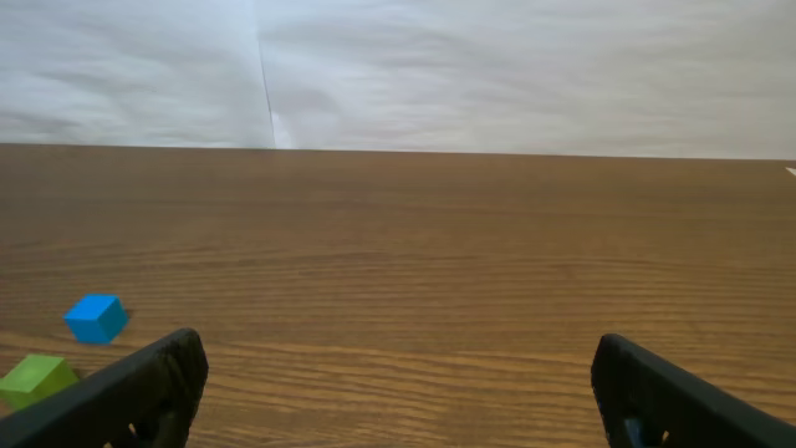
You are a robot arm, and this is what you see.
The remaining forward travel before the fingers are even with the blue cube near (x=95, y=316) is sixteen centimetres.
The side-to-side move that centers the gripper on the blue cube near (x=95, y=316) is twenty-three centimetres left.
To grasp the green cube near (x=37, y=378), the jaws have to slide left.
From the lens, the green cube near (x=37, y=378) is about twenty-six centimetres away.
In image space, the end effector points at the green cube near (x=37, y=378) after moving down.
